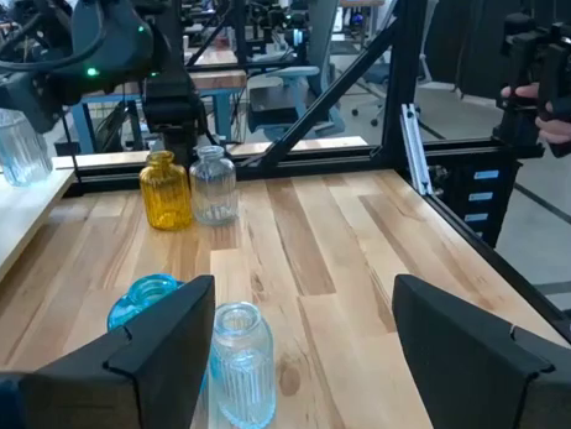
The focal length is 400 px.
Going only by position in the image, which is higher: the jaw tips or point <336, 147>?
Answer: point <336, 147>
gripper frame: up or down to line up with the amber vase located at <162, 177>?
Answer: down
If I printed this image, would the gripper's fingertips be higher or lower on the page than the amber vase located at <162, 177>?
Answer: lower
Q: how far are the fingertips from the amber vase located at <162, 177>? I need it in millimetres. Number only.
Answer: 442
